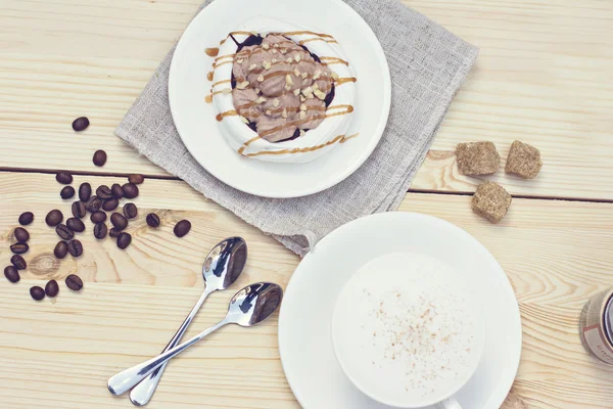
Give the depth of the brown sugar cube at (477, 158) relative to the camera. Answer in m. about 0.588 m
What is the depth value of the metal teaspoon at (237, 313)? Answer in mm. about 581 mm
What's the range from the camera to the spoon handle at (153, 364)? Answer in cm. about 57.2 cm
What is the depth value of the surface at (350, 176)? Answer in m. about 0.597 m
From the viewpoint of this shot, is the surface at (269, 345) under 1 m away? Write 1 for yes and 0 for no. 1
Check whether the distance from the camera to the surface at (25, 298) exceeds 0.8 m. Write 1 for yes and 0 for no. 0
